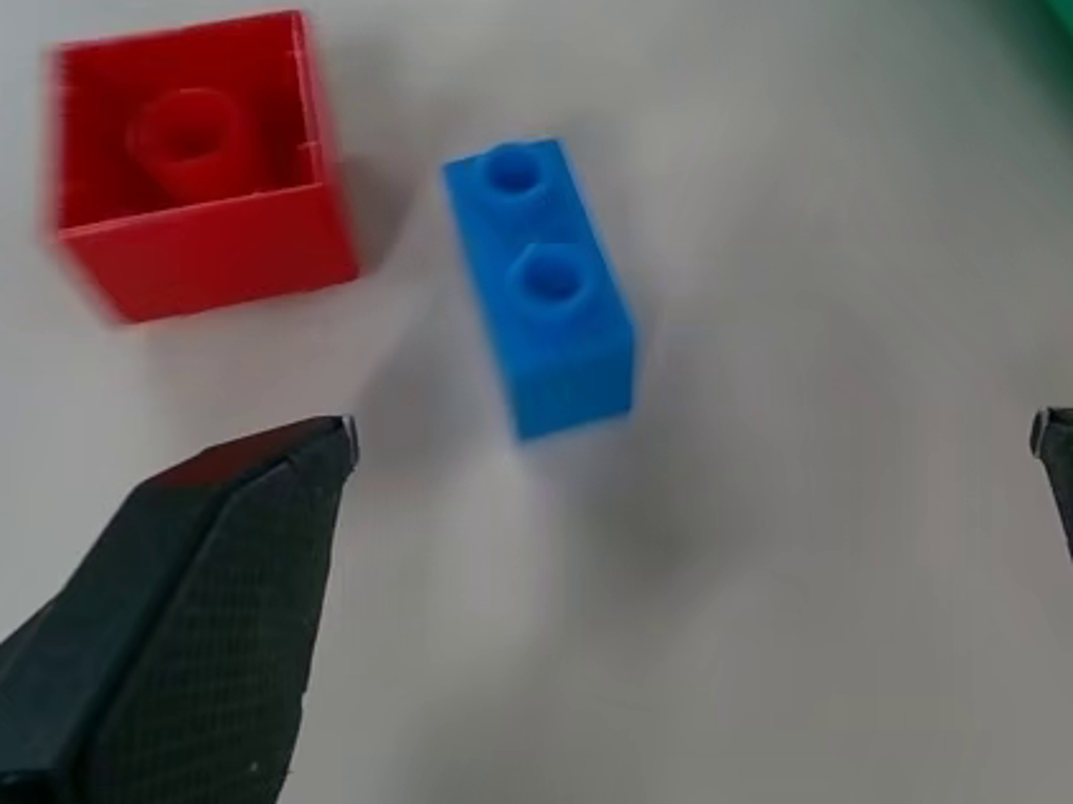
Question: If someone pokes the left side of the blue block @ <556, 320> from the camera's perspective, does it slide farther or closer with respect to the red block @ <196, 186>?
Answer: farther

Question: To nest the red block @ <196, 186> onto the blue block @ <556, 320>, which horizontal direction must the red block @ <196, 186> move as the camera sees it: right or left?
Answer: right

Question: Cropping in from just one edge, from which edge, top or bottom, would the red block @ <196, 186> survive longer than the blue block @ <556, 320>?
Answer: bottom

